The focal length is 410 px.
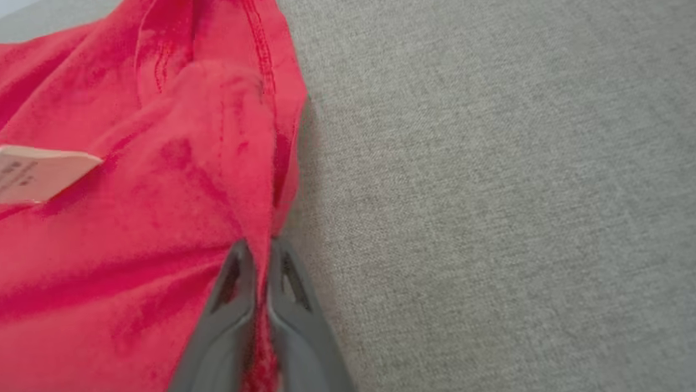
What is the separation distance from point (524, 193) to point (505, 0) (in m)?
0.098

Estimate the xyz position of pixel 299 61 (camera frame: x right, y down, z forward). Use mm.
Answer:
(-22, -60, 190)

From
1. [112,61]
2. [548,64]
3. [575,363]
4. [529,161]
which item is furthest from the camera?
[112,61]

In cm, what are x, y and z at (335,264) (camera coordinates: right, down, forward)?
(-0.4, 2.2, 13.3)

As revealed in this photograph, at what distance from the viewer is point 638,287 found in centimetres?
11.7

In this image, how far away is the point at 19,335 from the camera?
11.7 centimetres

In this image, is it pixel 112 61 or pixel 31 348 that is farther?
pixel 112 61

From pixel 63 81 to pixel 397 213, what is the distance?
0.575 feet

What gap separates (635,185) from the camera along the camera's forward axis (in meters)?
0.134

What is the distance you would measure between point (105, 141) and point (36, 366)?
0.091 meters

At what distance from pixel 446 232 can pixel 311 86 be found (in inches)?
3.40

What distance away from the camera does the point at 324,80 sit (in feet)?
0.590

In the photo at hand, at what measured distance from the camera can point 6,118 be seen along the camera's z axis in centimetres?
19.3

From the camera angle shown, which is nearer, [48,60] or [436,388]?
[436,388]

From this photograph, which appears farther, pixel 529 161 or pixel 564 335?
pixel 529 161

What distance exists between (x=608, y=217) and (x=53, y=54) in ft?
0.859

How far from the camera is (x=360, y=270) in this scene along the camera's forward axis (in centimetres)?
13.1

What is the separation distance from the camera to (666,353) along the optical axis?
10.7 cm

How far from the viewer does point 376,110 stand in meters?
0.166

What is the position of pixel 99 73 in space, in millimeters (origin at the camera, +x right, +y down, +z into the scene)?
(-123, -62, 192)

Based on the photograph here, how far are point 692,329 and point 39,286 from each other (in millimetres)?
196

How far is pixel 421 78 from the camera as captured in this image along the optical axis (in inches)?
6.77

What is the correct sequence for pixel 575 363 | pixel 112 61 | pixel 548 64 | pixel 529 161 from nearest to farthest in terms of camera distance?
pixel 575 363
pixel 529 161
pixel 548 64
pixel 112 61
